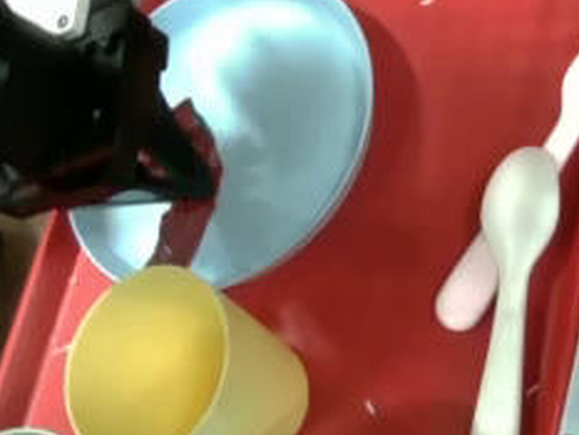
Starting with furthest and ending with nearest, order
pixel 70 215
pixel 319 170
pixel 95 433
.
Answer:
1. pixel 70 215
2. pixel 319 170
3. pixel 95 433

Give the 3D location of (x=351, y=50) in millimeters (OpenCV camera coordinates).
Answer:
(33, -84, 420)

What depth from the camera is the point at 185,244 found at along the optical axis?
0.413 metres

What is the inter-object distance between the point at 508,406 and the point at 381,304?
8.1cm

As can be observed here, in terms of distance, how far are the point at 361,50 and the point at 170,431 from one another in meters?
0.202

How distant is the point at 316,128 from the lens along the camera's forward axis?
0.420 meters

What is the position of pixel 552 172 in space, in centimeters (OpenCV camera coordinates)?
(11.1, -1.9, 32.9)

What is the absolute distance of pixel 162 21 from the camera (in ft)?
1.600

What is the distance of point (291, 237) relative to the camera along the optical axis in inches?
15.75

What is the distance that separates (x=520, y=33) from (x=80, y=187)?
212 mm

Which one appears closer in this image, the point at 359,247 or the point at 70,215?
the point at 359,247

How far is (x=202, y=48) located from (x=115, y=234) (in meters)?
0.118

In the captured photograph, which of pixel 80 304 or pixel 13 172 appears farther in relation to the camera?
pixel 80 304

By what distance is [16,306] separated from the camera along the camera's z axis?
48.4 cm

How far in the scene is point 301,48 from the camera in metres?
0.445

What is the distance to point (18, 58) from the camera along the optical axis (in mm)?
322

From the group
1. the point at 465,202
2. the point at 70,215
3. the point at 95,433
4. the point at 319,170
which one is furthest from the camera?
the point at 70,215

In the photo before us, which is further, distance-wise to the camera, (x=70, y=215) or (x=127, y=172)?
(x=70, y=215)

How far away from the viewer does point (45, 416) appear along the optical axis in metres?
0.443

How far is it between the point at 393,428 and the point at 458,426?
0.097 feet

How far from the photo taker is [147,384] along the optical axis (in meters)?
0.350

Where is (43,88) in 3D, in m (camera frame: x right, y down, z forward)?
(-0.091, -0.048, 0.331)

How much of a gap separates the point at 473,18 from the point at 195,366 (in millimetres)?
214
